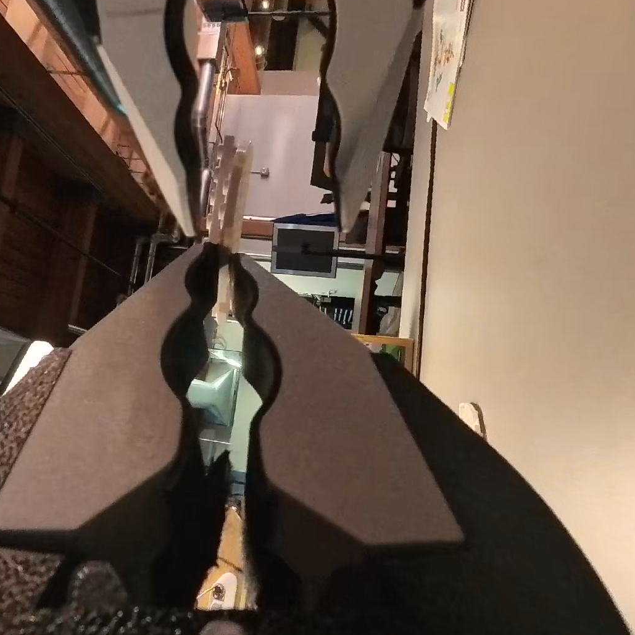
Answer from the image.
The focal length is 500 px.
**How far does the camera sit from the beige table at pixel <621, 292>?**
7.7 inches.

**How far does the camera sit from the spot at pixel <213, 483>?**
4.6 inches.

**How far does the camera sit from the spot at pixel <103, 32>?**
4.9 inches.

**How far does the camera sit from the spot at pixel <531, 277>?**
10.8 inches.

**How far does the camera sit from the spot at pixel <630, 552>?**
6.9 inches.

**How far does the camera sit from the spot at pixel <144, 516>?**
2.6 inches.

